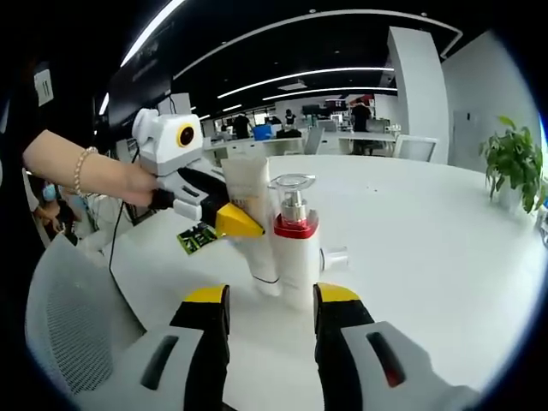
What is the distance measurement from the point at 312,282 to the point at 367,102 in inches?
242.43

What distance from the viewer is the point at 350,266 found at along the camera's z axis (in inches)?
10.22

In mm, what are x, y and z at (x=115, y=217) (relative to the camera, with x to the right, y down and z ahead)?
(-1596, 119, 1339)

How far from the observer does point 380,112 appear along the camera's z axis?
4.384m

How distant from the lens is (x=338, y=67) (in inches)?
133.62

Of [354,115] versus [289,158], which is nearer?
[289,158]

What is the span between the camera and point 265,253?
0.203 m

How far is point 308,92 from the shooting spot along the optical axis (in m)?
4.671

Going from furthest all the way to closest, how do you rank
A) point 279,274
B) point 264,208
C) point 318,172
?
point 318,172 > point 279,274 > point 264,208

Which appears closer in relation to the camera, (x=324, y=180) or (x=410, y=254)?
(x=410, y=254)

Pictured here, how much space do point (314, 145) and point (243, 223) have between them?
210.8 centimetres

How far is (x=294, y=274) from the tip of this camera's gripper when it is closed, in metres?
0.054

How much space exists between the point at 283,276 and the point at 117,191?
0.844ft

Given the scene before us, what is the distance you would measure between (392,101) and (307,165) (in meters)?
5.748

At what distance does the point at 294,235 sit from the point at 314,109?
5458 millimetres

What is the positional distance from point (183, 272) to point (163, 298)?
6.9 cm

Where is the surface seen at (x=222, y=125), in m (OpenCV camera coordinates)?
(-1.543, -2.546, 5.161)

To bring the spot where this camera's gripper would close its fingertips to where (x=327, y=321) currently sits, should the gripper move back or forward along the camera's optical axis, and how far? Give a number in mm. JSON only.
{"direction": "back", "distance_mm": 60}

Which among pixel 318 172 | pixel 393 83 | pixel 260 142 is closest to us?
pixel 318 172

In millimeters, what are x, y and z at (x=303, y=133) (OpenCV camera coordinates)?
(496, -1124, 2596)

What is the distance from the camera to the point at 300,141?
106.59 inches

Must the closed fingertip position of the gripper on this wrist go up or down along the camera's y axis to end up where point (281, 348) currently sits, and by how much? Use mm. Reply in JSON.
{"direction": "down", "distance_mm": 107}

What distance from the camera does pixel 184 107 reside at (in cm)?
396.9

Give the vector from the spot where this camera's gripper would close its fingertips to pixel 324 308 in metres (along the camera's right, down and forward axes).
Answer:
(0.015, -0.005, -0.051)

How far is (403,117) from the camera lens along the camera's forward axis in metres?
1.976

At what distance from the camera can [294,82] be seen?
4.532m

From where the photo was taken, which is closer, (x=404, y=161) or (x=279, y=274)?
(x=279, y=274)
